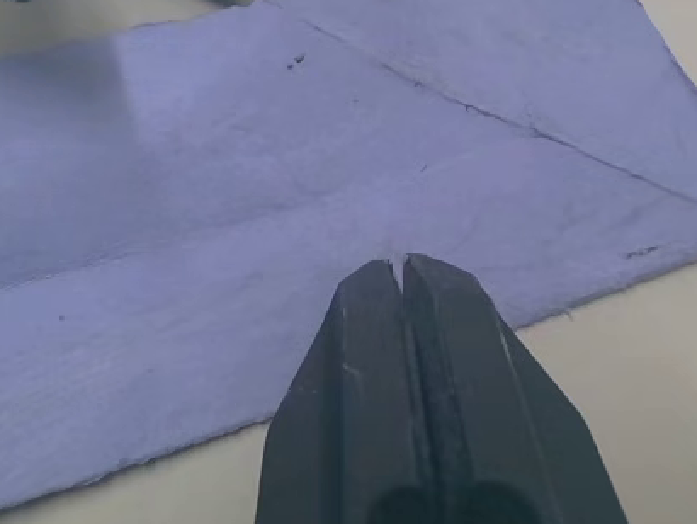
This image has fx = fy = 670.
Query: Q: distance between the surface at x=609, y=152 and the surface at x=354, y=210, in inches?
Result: 2.0 in
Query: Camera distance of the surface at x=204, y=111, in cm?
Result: 11.4 cm
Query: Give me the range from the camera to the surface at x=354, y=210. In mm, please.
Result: 110 mm
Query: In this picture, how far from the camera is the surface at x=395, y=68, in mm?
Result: 119 mm
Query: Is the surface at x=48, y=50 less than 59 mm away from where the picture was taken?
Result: no
